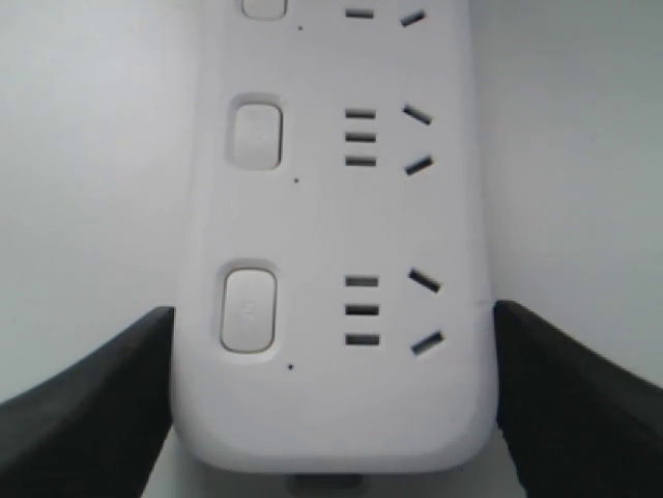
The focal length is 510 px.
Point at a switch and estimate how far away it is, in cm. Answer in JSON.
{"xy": [250, 300], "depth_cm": 10.1}
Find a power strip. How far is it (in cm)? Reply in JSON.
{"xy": [335, 348], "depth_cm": 9.9}
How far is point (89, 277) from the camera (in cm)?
13.3
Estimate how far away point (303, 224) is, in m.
0.11
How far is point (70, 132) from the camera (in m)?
0.14
